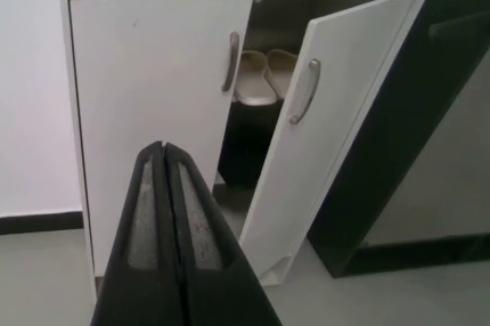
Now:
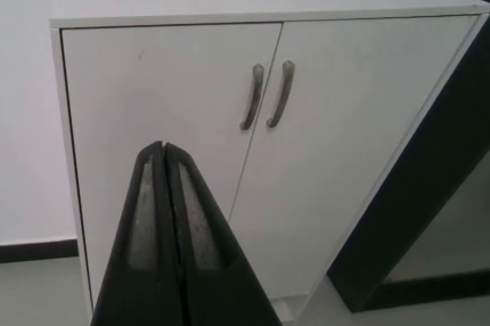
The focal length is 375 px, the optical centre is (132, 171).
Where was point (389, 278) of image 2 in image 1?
[365, 243]
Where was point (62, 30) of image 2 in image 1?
[70, 0]
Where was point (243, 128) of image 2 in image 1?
[223, 90]
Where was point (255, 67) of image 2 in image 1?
[232, 35]
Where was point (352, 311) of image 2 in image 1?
[333, 276]
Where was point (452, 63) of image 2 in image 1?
[402, 34]
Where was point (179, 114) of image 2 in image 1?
[168, 76]
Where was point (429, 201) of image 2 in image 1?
[395, 166]
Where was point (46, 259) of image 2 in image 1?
[50, 230]
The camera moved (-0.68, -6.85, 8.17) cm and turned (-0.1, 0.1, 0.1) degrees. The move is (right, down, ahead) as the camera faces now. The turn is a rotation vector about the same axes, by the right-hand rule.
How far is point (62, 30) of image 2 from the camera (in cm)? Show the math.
In image 1: (70, 0)
Lens distortion: small
With the camera's turn undone = (70, 0) rotated by (0.1, -0.1, -0.1) degrees = (69, -1)
Parallax in y = -1 - 30 = -31 px
Pixels from centre = -1 - 171 = -172 px
Depth = (focal length * move down - pixels from centre * move ahead) / parallax = (375 * (-6.85) - (-172) * 8.17) / (-31) = (-2568.75 - (-1405.24)) / (-31) = -1163.51 / (-31) = 37.5 cm
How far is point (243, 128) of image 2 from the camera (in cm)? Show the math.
In image 1: (223, 90)
Lens distortion: small
With the camera's turn undone = (223, 90) rotated by (0.1, -0.1, -0.1) degrees = (222, 89)
Parallax in y = 89 - 128 = -39 px
Pixels from centre = 89 - 171 = -82 px
Depth = (focal length * move down - pixels from centre * move ahead) / parallax = (375 * (-6.85) - (-82) * 8.17) / (-39) = (-2568.75 - (-669.94)) / (-39) = -1898.81 / (-39) = 48.7 cm
